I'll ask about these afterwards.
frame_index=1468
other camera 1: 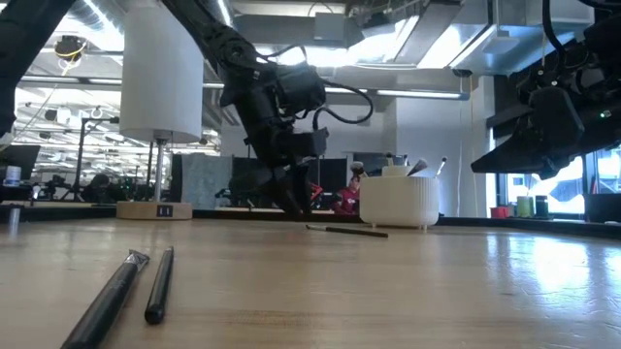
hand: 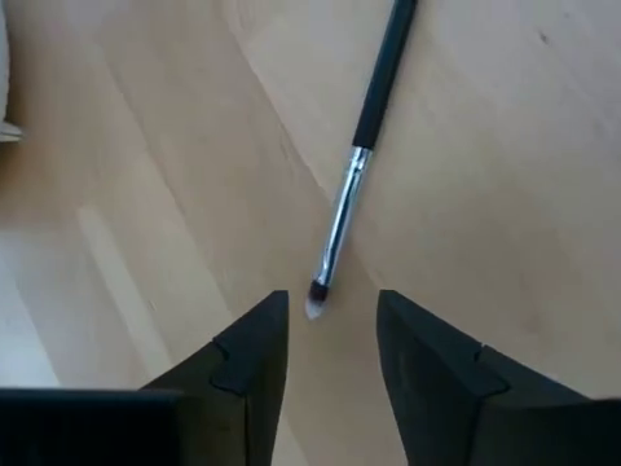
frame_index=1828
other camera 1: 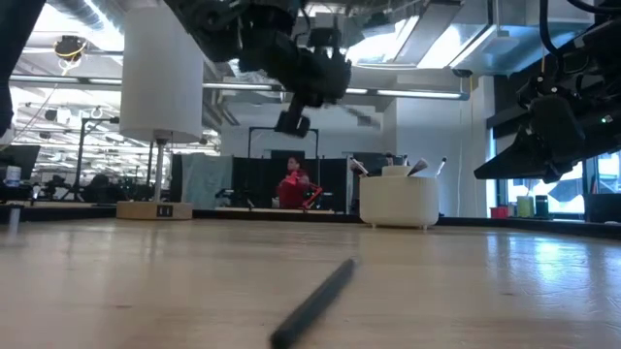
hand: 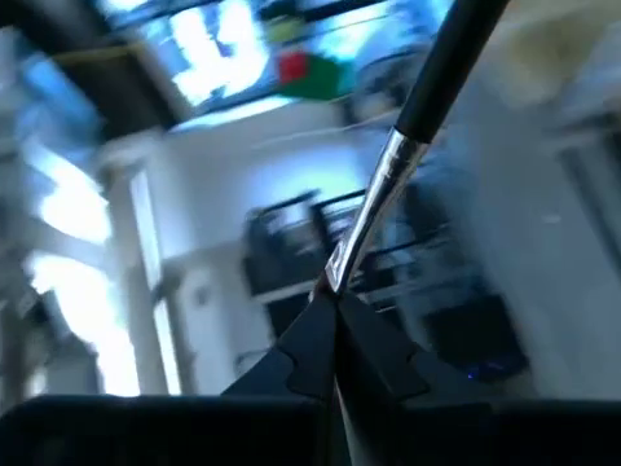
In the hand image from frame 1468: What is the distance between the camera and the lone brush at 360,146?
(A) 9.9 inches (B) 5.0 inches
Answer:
(B)
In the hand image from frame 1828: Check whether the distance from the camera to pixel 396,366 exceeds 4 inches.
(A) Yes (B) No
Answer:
(B)
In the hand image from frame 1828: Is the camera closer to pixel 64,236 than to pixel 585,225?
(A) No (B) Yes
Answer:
(A)
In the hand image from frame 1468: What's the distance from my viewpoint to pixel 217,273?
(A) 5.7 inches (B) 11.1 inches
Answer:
(A)
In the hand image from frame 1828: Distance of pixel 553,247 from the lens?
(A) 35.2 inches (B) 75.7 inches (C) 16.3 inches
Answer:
(B)
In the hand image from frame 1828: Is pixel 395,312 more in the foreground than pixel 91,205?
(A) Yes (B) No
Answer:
(A)
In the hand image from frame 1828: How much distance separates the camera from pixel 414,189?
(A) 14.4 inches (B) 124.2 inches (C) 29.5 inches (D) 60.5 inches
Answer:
(B)
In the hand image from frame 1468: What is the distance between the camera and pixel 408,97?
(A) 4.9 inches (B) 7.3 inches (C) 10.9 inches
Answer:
(A)
